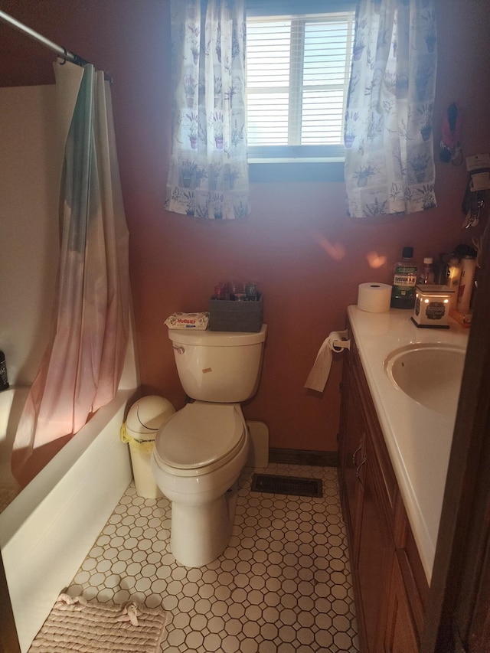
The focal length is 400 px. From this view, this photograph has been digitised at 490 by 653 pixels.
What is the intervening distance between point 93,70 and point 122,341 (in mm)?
1078

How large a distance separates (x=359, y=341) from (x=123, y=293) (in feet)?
3.42

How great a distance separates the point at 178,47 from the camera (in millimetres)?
1530

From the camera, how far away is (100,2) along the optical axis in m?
1.60

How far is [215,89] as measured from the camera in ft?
5.08

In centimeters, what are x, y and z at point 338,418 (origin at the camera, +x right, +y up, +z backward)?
(47, -46, -201)

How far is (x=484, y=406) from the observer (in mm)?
326

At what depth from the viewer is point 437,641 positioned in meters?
0.40

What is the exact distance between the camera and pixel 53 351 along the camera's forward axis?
64.5 inches

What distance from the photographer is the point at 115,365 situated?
5.85 feet

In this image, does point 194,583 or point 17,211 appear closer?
point 194,583

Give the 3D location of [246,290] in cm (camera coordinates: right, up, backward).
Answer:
(1, 17, -183)

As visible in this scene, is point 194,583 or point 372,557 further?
point 194,583

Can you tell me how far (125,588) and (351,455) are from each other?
38.4 inches

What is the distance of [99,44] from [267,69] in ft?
2.30

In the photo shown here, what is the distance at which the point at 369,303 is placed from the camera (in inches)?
63.6

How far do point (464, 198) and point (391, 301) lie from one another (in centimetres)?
50

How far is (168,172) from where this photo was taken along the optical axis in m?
1.67

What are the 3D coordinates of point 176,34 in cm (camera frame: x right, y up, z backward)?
(-26, 112, -152)

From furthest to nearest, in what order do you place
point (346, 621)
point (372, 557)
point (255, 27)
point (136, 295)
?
point (136, 295) → point (255, 27) → point (346, 621) → point (372, 557)

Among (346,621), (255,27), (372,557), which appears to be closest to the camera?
(372,557)

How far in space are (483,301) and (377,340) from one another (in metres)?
1.02

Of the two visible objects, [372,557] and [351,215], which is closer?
[372,557]
